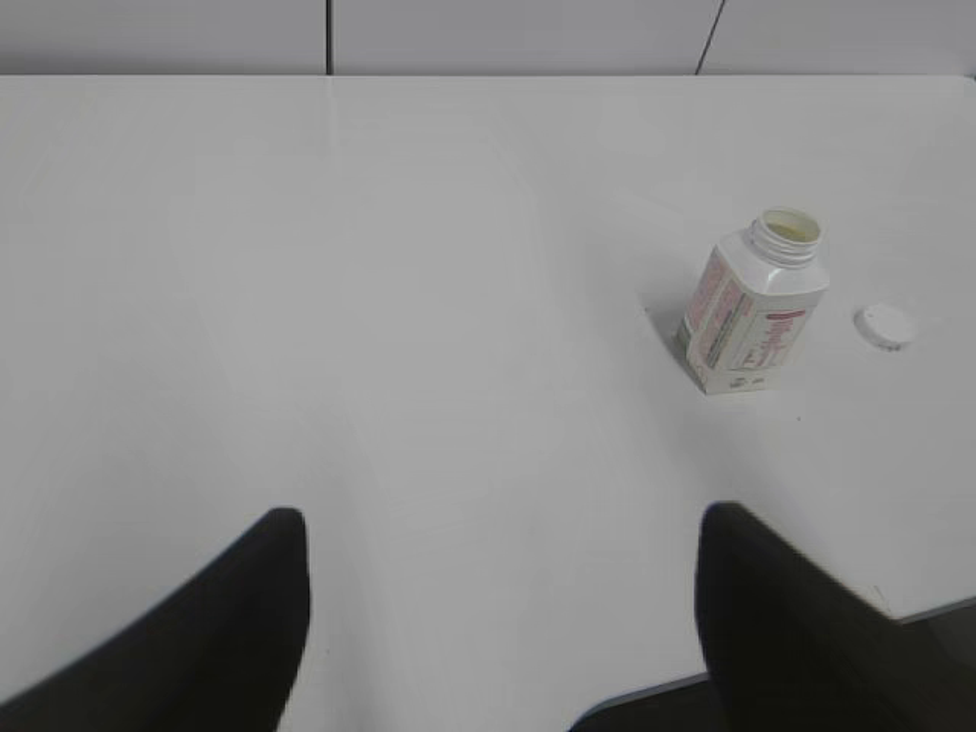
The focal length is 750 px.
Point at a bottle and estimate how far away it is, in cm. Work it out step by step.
Position in the image: (764, 282)
Edges: (702, 386), (803, 212)
Size in pixels = √((803 − 702)² + (386 − 212)²) = 201 px
Actual size ≈ 10.4 cm
Depth = focal length × actual size / size in pixels = 750 × 10.4 / 201 = 38.8 cm
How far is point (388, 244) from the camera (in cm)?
47.3
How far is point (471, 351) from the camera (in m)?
0.416
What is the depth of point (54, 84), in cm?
55.8
